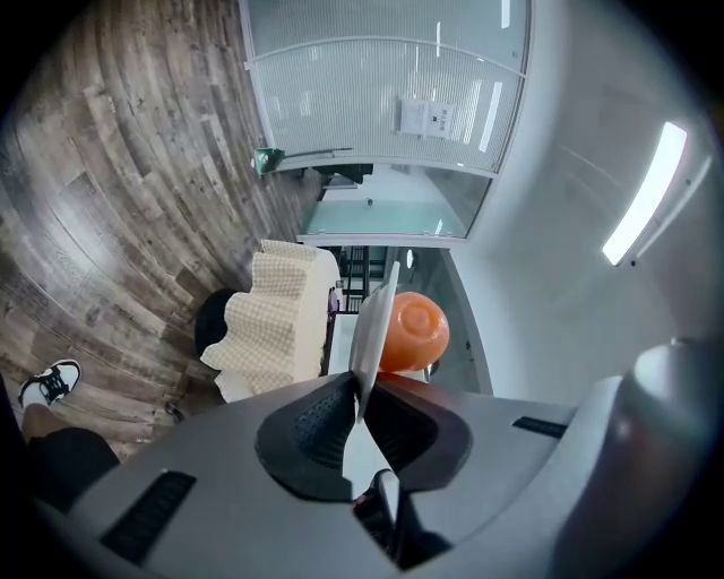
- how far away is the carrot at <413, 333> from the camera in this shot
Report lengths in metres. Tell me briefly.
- That's 0.10 m.
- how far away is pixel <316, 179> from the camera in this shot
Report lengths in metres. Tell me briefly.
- That's 2.70 m.
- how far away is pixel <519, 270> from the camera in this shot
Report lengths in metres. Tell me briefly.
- That's 1.89 m.
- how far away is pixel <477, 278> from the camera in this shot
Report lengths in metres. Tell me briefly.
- That's 1.84 m.
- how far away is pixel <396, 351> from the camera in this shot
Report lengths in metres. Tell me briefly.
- That's 0.10 m.
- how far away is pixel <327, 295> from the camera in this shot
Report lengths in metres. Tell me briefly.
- That's 0.86 m.
